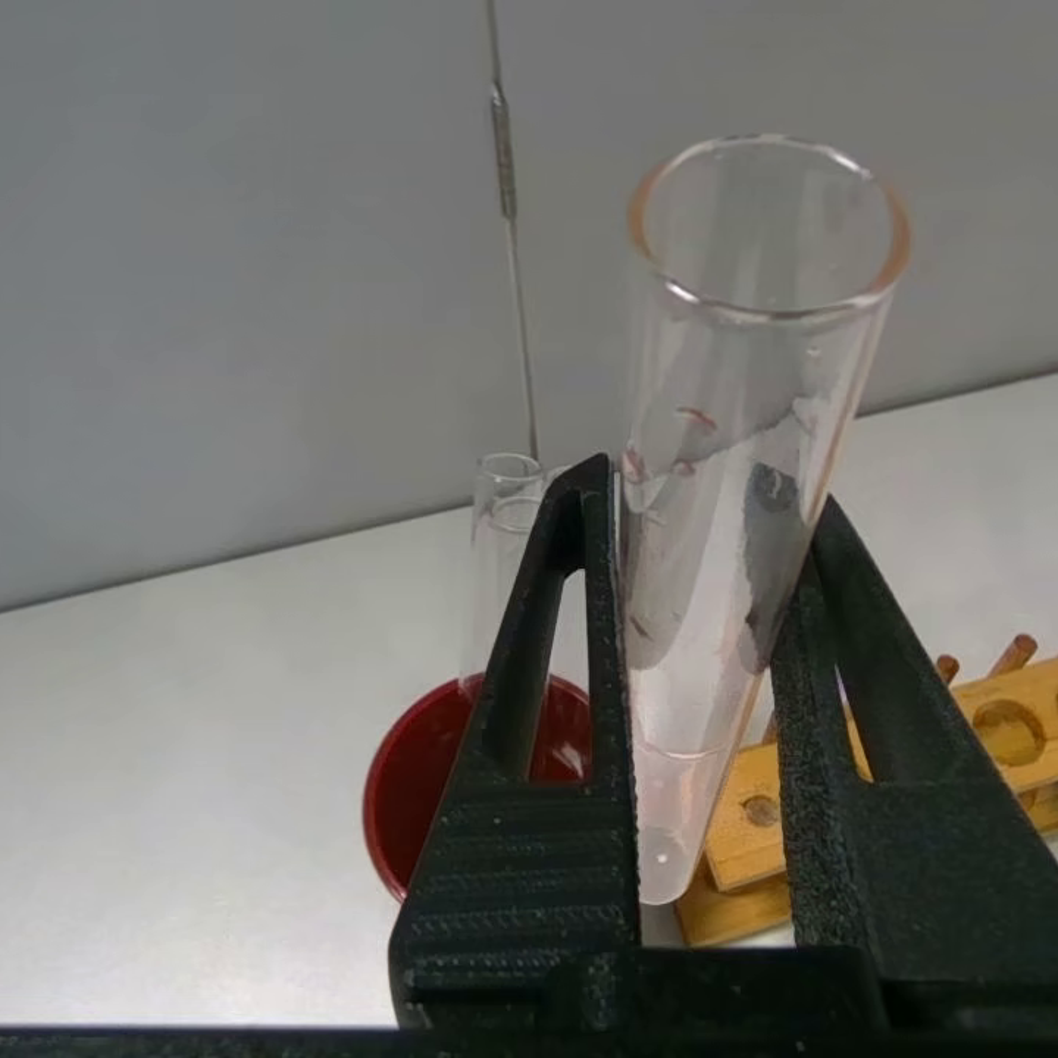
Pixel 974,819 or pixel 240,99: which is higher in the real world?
pixel 974,819
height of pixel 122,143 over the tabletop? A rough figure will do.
20 centimeters
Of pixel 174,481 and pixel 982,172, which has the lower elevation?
pixel 174,481
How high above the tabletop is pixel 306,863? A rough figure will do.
0 centimeters
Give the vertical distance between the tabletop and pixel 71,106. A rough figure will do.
22 centimeters
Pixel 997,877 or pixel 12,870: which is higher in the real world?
pixel 997,877
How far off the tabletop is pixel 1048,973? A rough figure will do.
29 centimeters
